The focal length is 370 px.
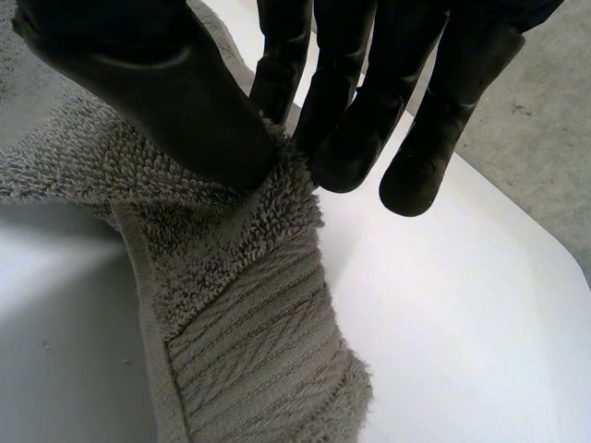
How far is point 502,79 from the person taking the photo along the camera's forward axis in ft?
1.785

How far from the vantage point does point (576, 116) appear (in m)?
0.523

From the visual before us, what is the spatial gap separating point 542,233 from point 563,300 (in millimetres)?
198

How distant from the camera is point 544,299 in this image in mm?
374

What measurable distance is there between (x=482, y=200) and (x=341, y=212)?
328mm

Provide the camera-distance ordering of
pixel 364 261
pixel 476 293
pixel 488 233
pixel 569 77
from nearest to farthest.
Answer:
pixel 364 261, pixel 476 293, pixel 488 233, pixel 569 77

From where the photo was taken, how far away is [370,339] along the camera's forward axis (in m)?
0.192

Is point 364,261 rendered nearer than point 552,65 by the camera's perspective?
Yes

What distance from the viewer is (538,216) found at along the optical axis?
59.6 cm

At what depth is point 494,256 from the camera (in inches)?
14.65

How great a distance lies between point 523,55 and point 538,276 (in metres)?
0.326

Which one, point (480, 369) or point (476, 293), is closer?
point (480, 369)

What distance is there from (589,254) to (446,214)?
0.391m

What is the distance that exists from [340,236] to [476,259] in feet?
0.566

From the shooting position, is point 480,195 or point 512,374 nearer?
point 512,374

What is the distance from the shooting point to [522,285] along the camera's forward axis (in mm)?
361

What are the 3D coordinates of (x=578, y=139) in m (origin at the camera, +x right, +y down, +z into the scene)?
(0.424, -0.117, 0.533)

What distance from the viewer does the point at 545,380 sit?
0.266 metres

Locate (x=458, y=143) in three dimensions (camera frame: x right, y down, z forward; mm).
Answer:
(278, -125, 606)

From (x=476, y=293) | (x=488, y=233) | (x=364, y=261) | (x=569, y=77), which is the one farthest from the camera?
(x=569, y=77)

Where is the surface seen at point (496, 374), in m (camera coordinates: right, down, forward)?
(0.133, 0.101, 0.234)

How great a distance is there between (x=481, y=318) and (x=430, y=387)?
10.2 centimetres

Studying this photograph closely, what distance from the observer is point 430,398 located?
188mm
